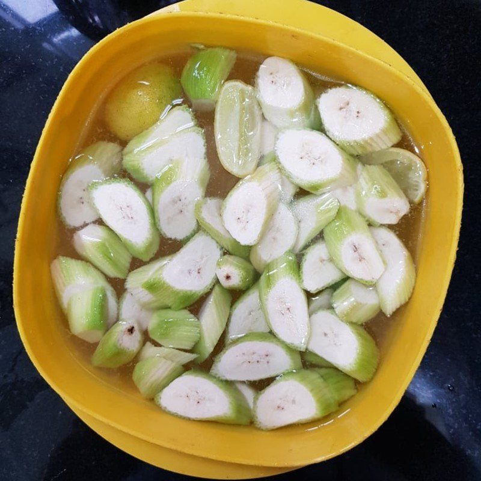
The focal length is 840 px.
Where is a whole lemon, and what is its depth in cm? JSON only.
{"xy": [140, 99], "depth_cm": 41.4}
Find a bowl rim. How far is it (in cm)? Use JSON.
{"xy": [442, 282], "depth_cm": 38.1}
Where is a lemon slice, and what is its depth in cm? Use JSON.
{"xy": [401, 170], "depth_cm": 41.2}
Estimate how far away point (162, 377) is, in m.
0.409
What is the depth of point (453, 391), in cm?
45.5
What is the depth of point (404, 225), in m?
0.417
